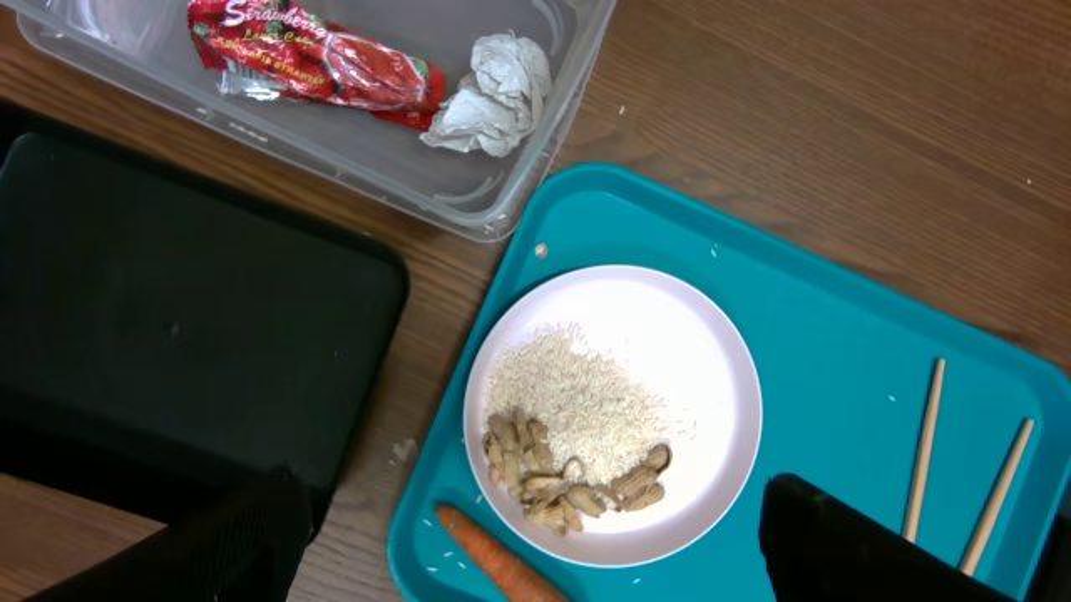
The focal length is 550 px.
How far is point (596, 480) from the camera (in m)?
0.339
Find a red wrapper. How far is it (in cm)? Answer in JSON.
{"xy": [280, 51], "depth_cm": 30.3}
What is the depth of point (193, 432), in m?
0.329
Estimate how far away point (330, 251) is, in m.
0.337
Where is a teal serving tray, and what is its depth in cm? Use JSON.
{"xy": [845, 341], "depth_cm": 36.8}
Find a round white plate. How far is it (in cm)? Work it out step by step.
Pixel: (645, 318)
Opposite edges: (612, 266), (612, 566)
Size in pixels = 566 - 266 = 300 px
Actual size ≈ 18.8 cm
Depth = focal length × actual size / size in pixels = 550 × 18.8 / 300 = 34.5 cm
